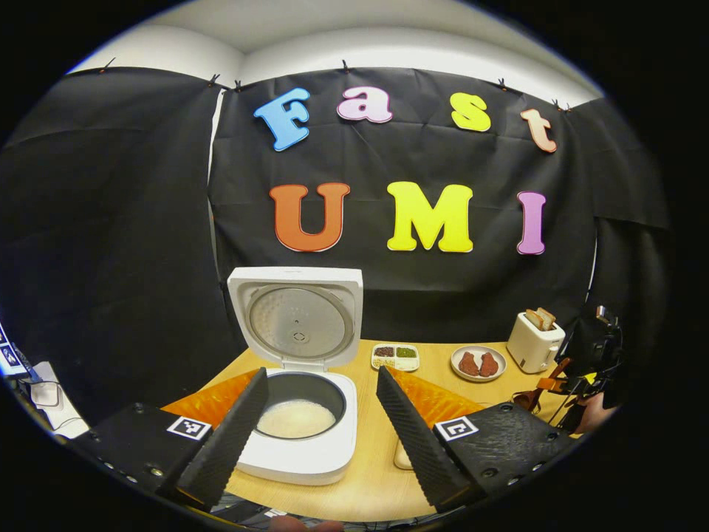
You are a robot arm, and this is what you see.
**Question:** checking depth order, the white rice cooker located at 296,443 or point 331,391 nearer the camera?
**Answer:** white rice cooker located at 296,443

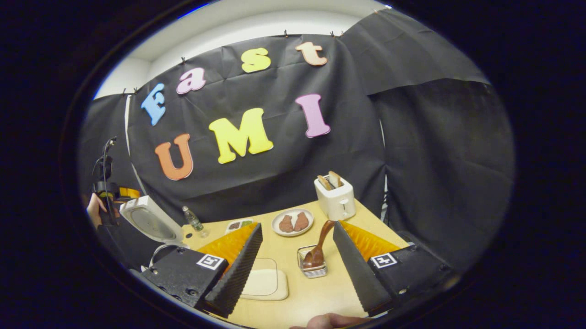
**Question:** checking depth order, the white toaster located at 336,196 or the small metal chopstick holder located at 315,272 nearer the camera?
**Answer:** small metal chopstick holder

